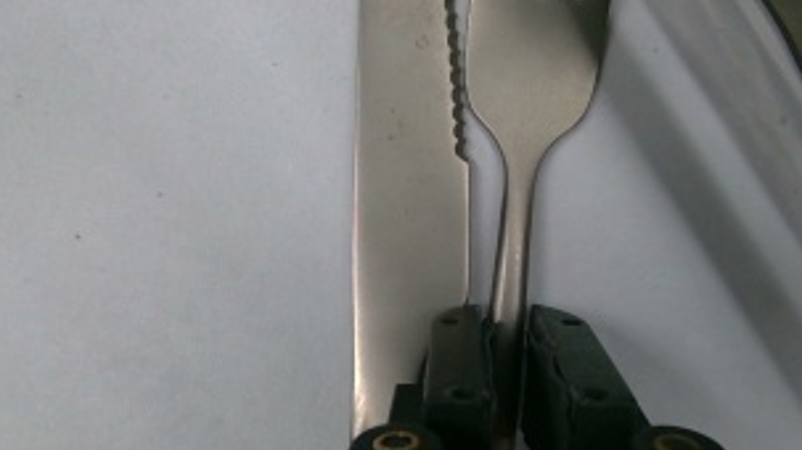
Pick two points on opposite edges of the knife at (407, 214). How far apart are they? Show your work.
Physical span: about 2.0 cm
Opposite edges: (356, 214), (467, 214)
Span in the image = 467 - 356 = 111 px
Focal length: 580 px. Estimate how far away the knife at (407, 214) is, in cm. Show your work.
Distance from the camera = focal length * physical span / span in the image = 580 * 2.0 / 111 = 10.5 cm
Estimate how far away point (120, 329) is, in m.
0.106
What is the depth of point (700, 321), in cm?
10.5
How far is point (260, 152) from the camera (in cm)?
10.1
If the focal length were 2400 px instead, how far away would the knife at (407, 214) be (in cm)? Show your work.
Distance from the camera = focal length * physical span / span in the image = 2400 * 2.0 / 111 = 43.2 cm
